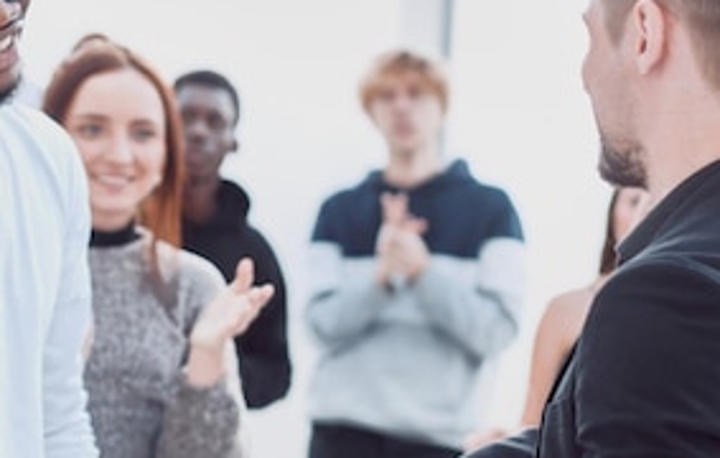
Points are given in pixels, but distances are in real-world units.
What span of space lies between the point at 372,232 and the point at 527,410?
4.74 ft

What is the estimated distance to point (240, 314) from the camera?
3119mm

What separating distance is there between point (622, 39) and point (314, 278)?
3537 mm

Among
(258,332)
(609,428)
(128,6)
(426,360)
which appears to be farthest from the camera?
(128,6)

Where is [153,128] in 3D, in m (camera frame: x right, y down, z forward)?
(-0.35, -0.17, 3.34)

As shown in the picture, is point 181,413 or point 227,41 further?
point 227,41

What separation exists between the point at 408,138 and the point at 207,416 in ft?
7.08

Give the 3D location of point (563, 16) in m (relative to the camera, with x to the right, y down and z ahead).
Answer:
(0.61, -0.63, 6.02)

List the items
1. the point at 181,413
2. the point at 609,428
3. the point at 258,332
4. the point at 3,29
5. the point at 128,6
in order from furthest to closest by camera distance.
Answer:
1. the point at 128,6
2. the point at 258,332
3. the point at 181,413
4. the point at 3,29
5. the point at 609,428

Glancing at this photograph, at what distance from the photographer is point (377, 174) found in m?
5.17

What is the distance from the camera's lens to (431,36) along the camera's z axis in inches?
256

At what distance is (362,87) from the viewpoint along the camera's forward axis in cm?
519

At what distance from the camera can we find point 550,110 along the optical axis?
6.00m

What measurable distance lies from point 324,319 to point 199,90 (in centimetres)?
69

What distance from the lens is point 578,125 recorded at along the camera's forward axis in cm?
589

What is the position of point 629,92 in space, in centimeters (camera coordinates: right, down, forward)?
(21, -10, 155)

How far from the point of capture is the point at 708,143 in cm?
153

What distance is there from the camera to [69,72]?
3.37 meters

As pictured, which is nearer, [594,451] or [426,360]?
[594,451]

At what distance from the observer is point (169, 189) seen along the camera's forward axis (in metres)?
3.39

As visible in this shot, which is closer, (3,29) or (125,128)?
(3,29)

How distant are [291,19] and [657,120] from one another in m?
4.76

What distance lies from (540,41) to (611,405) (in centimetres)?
482
